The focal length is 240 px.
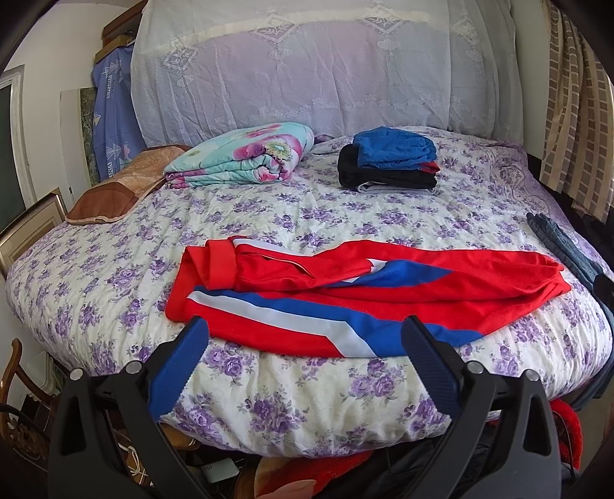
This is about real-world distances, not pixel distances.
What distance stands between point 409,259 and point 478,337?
0.530ft

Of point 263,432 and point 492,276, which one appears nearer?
point 263,432

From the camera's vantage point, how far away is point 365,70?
0.708 meters

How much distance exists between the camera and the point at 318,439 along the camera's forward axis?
6.42 inches

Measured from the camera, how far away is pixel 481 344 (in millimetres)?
195

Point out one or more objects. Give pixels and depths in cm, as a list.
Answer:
- folded floral blanket (242, 159): 61.9 cm
- floral bedspread (115, 276): 30.4 cm
- brown pillow (115, 192): 54.3 cm

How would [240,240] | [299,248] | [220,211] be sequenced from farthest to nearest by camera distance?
[220,211], [299,248], [240,240]

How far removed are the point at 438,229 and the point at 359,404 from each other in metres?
0.362

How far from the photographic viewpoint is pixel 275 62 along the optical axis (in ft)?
2.392

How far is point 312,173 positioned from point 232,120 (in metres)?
0.526

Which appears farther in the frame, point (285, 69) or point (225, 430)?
point (285, 69)

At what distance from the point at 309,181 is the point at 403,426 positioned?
2.014 feet

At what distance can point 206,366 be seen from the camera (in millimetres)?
201

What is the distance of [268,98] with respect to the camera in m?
0.828

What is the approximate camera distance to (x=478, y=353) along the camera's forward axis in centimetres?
18.7

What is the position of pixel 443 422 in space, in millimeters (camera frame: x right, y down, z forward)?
(133, 163, 153)

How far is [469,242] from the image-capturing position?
1.199 ft

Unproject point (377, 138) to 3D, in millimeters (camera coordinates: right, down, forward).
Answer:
(199, -313, 572)
